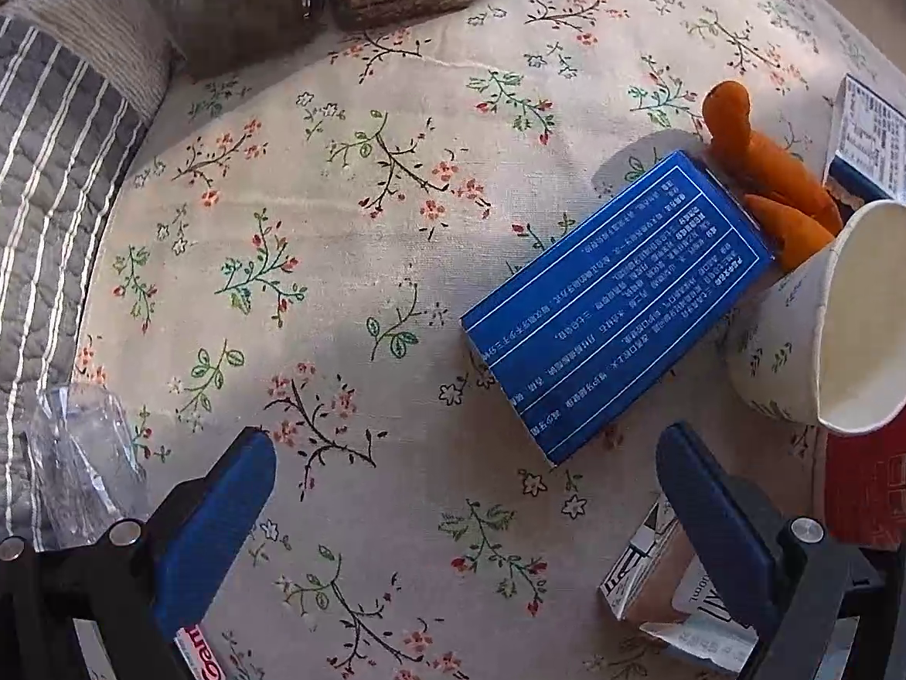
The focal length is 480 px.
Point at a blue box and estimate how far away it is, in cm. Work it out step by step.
Position in the image: (619, 299)
Edge pixels: (567, 234), (670, 366)
Apparent size = sqrt((670 - 567)**2 + (366 - 234)**2) = 167 px
Real size ~ 5.4 cm
Depth = focal length * real size / apparent size = 480 * 5.4 / 167 = 15.5 cm
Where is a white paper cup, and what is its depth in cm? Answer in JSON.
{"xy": [833, 348], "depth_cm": 10.1}
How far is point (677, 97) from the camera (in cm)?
21.1
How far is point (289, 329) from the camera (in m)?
0.194
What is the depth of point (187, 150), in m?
0.227
